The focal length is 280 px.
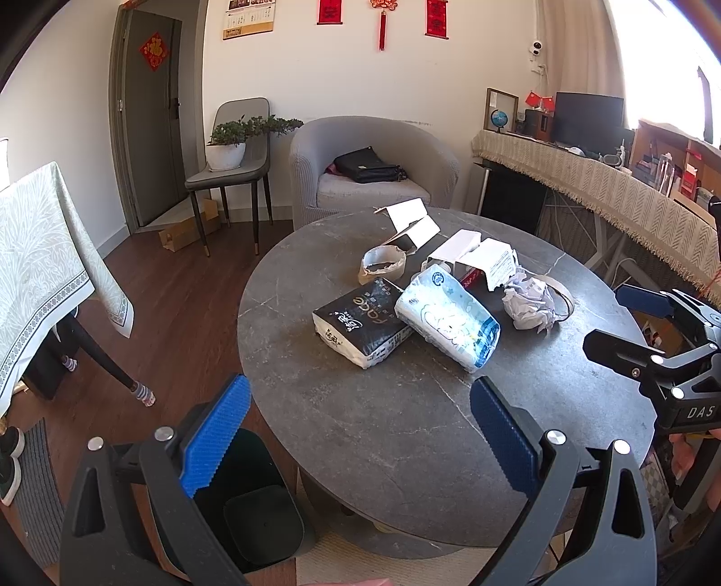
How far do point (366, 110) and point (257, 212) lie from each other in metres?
0.868

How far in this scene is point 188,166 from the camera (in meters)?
2.189

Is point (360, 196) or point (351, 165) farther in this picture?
point (351, 165)

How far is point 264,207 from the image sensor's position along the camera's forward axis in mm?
1657

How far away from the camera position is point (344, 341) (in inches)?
7.03

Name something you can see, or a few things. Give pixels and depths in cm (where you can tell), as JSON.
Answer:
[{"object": "round table", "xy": [361, 433], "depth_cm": 14.5}, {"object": "dark bin", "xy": [253, 505], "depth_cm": 45.8}, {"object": "black tissue pack", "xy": [361, 327], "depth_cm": 18.4}, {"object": "tape roll", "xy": [383, 264]}, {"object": "blue tissue pack", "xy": [449, 322], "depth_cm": 18.9}]

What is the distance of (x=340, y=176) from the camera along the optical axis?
49.31 inches

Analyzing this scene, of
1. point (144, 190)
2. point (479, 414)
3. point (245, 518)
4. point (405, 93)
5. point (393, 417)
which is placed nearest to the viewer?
point (479, 414)

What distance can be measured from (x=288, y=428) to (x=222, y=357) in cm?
79.2

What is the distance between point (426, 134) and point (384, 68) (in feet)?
1.748

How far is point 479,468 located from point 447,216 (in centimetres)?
39.6

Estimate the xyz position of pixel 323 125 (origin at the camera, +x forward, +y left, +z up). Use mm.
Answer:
(1218, 176, 890)

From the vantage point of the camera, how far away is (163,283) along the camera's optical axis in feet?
3.703

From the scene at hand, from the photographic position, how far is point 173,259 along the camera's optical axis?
4.336 ft

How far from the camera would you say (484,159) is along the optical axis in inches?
55.65

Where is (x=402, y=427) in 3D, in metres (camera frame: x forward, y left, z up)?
(0.149, -0.026, -0.075)

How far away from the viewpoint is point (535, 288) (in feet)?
0.686

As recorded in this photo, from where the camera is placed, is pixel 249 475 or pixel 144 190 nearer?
pixel 249 475
